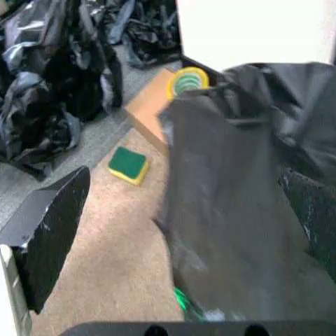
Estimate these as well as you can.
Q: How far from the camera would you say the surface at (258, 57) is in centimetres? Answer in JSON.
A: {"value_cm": 59.4}
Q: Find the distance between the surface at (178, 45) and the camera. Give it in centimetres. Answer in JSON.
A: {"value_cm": 90.4}
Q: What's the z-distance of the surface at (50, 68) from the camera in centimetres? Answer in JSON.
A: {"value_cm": 70.7}
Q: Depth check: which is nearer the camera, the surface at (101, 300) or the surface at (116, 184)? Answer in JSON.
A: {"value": "surface at (101, 300)"}
